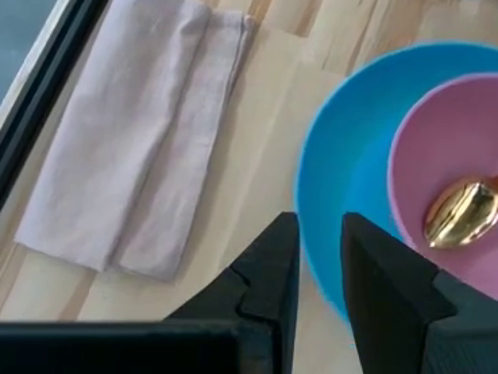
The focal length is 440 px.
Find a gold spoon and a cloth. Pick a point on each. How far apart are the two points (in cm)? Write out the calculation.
Gold spoon: pixel (464, 211), depth ≈ 31.5 cm
Cloth: pixel (116, 191), depth ≈ 34.3 cm
Gap across the image ≈ 26.3 cm
Depth gap = 34.3 − 31.5 = 2.8 cm
Total distance = √(gap across the image² + depth gap²) = √(26.3² + 2.8²) = 26.4 cm
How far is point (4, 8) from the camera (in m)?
1.341
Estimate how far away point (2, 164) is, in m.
0.350
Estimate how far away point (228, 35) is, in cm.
38.2
